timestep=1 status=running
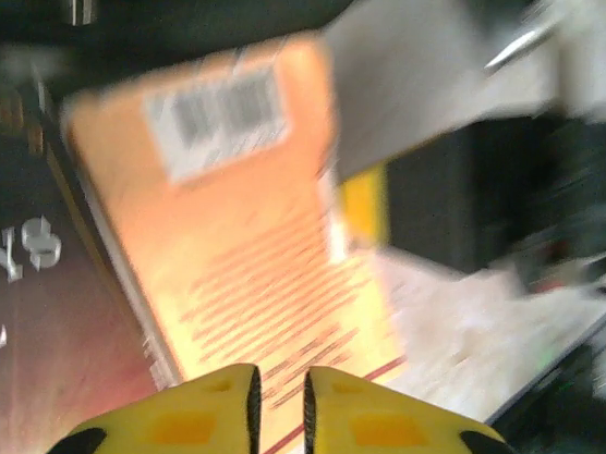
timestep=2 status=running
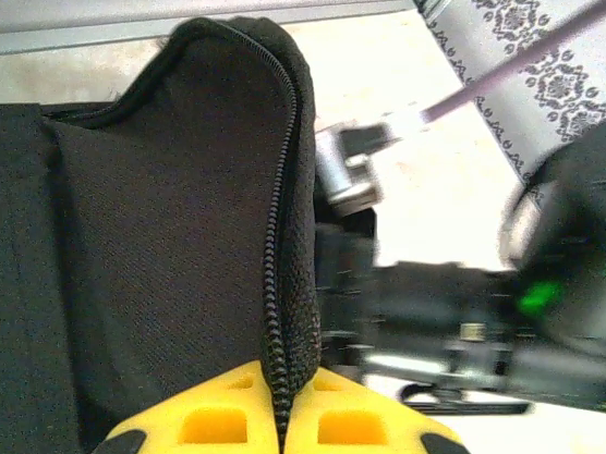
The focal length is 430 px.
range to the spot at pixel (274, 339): 0.080 m.
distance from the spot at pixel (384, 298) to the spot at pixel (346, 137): 0.078 m.
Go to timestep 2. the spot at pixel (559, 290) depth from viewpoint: 0.143 m.
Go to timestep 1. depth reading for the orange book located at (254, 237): 0.181 m.
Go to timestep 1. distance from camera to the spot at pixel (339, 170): 0.235 m.
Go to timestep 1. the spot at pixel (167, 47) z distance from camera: 0.168 m.
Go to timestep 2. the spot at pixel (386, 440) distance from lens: 0.065 m.
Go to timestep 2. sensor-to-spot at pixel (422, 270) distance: 0.198 m.
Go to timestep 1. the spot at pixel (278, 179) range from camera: 0.183 m.
